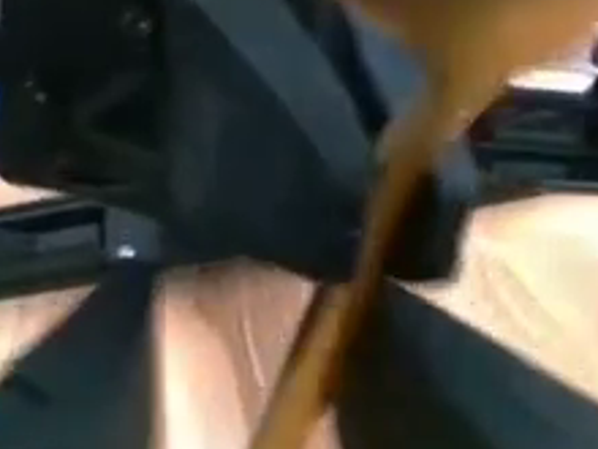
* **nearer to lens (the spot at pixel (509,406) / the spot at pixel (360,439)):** the spot at pixel (509,406)
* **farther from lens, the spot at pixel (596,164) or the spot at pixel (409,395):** the spot at pixel (596,164)
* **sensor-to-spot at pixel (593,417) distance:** 71 mm
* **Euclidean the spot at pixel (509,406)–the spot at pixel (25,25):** 91 mm
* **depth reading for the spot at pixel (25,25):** 128 mm
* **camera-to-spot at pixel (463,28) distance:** 74 mm
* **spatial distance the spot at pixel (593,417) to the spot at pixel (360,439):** 27 mm
